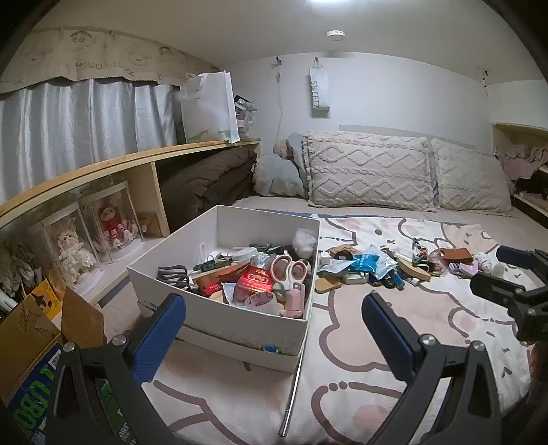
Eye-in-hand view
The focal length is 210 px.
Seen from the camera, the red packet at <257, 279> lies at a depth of 0.339 meters.
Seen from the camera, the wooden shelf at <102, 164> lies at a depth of 0.355 meters.
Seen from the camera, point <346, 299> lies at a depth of 0.379 meters.
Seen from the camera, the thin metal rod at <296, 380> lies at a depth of 0.231 meters.
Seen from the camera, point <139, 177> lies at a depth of 0.542 meters.
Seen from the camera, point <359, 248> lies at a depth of 0.565 meters.
